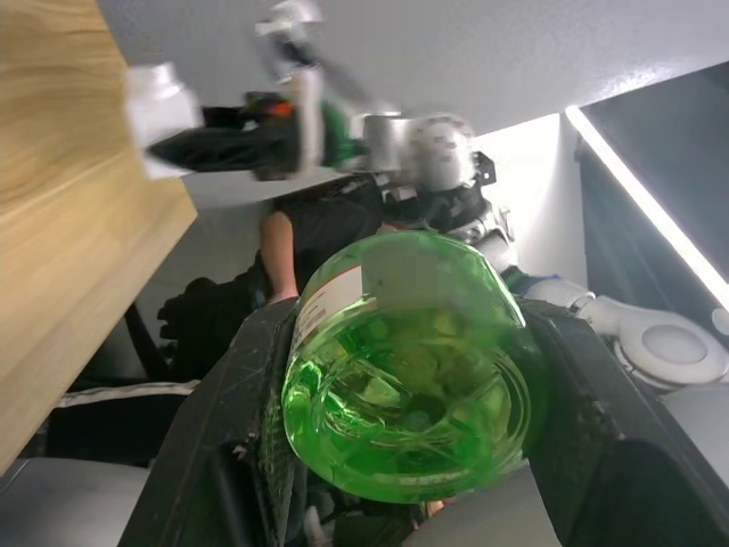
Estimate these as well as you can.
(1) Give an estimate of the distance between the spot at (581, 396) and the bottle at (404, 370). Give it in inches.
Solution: around 1.0 in
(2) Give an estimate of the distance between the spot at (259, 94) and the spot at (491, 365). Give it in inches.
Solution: around 11.2 in
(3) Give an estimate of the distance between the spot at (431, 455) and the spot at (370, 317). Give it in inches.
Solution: around 1.2 in
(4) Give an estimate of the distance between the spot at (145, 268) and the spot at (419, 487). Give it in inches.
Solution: around 15.2 in
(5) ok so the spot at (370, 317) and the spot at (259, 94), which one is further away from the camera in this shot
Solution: the spot at (259, 94)
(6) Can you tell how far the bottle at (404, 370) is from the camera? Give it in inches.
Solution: around 2.8 in
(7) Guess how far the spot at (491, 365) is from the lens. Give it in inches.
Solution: around 2.8 in
